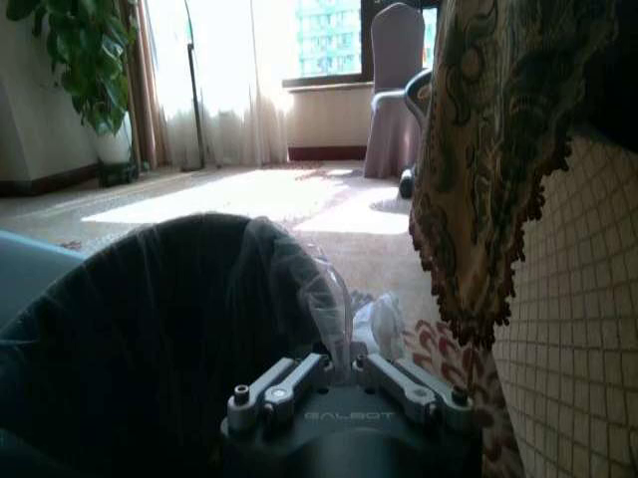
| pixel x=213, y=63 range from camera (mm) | 2903 |
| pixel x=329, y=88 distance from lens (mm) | 2759 |
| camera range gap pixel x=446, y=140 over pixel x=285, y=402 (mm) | 177 |
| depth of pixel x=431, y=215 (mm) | 323 |
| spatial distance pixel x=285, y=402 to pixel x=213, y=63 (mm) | 3201 |
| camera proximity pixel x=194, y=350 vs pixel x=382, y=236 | pixel x=194, y=350 |
